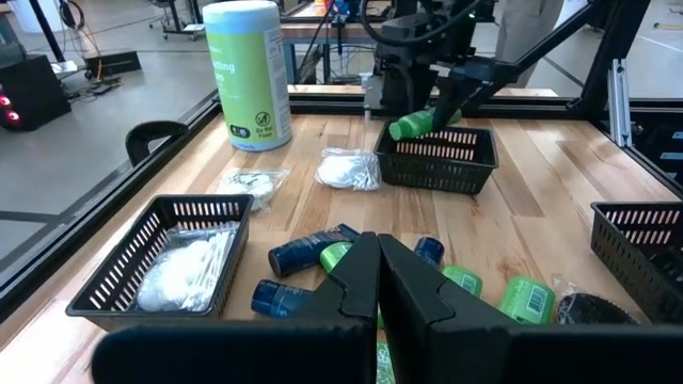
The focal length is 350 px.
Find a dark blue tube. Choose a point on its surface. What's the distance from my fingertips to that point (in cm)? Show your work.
Where the fingertips would meet: at (375, 255), depth ~ 11.0 cm
Dark blue tube: at (295, 256), depth ~ 35.0 cm
Forward = object depth - fingertip depth = 35.0 - 11.0 = 24.0 cm
Right of the fingertips ~ -5.9 cm
Down from the fingertips ~ 4.3 cm
Distance = sqrt(forward**2 + right**2 + down**2) = sqrt(24.0**2 + (-5.9)**2 + 4.3**2) = 25.1 cm
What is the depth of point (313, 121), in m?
0.68
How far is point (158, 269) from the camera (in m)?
0.34
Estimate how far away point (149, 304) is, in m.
0.31
